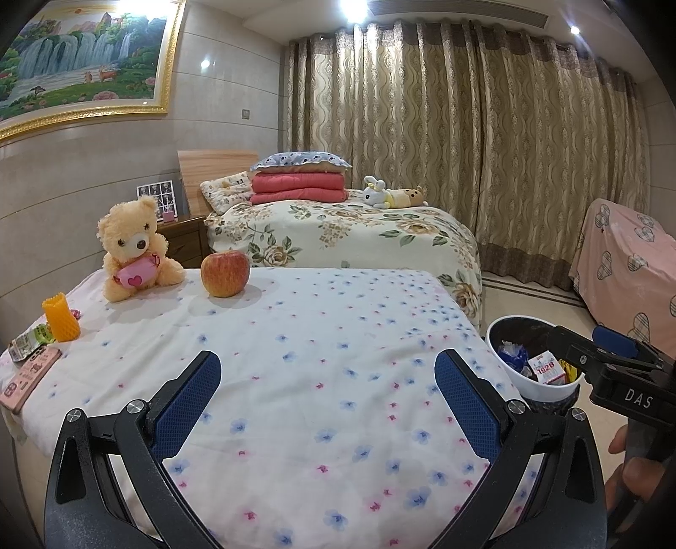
### How far into the scene is the spot at (508,126), counting from the camera? Use feet. A rough figure will do. Leave out the unit.
4

### What's the z-distance of the spot at (516,257) from the camera? Use feet. A rough figure will do. Leave out the unit.
6

### So is the spot at (389,162) further from the camera than 4 ft, would you say? Reply YES or NO.
YES.

